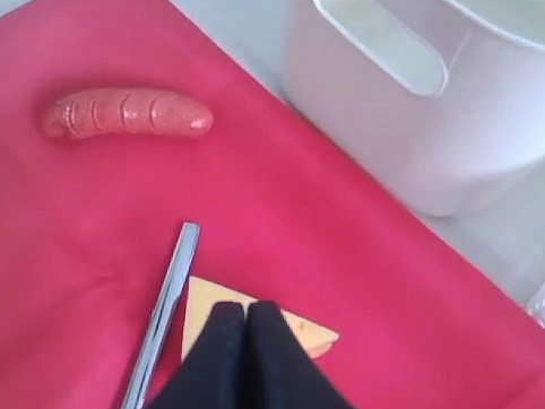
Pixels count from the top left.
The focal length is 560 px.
How far into the scene is point x=421, y=37, counting from the camera?
(A) 21.8 cm
(B) 12.6 cm
(C) 7.2 cm
(D) 37.9 cm
Answer: (A) 21.8 cm
Estimate how far from the lens the silver table knife near x=157, y=322 is.
(A) 26.7 cm
(B) 109.5 cm
(C) 54.1 cm
(D) 221.6 cm
Answer: (A) 26.7 cm
From this vantage point, how far off is the cheese wedge near x=309, y=337?
(A) 93.5 cm
(B) 24.6 cm
(C) 48.0 cm
Answer: (B) 24.6 cm
